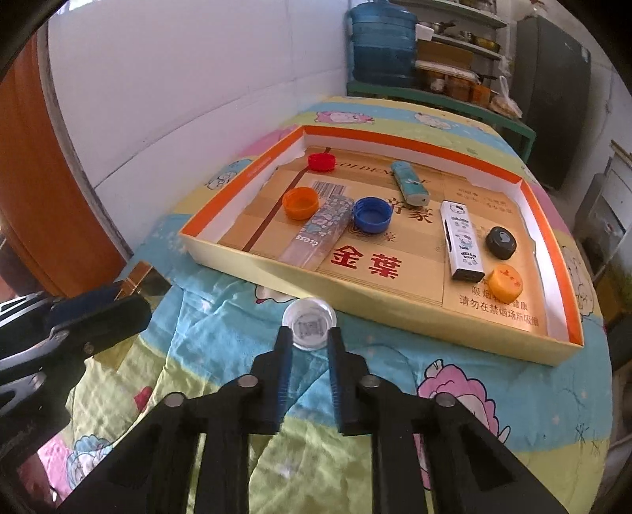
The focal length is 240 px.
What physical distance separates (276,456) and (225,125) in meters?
0.36

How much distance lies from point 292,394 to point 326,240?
9.9 centimetres

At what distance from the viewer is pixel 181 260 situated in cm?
18.4

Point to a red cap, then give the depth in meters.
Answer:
(321,161), 0.238 meters

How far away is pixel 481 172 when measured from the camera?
226 millimetres

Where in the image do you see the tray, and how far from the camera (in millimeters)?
(395, 312), 123 millimeters

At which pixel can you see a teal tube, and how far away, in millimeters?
[410, 182], 204 millimeters

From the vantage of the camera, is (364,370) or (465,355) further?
(465,355)

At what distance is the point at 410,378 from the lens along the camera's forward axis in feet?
0.39

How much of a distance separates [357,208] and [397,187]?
0.07 meters

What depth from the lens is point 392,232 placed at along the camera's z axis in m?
0.18

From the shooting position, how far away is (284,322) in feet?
0.42

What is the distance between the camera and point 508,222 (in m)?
0.19

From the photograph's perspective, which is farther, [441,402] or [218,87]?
[218,87]

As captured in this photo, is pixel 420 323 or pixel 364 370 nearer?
pixel 364 370

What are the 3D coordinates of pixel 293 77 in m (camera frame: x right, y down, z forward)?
(-0.039, -0.410, 0.397)

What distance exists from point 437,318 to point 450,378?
0.130 ft

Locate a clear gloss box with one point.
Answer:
[318, 233]

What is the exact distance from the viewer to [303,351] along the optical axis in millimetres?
133

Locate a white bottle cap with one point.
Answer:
[309, 323]

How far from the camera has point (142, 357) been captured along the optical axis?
0.426 feet

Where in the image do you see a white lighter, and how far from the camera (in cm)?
(461, 241), 16.0 cm

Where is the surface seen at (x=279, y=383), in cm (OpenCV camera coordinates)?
(-1.1, 4.1, 8.1)
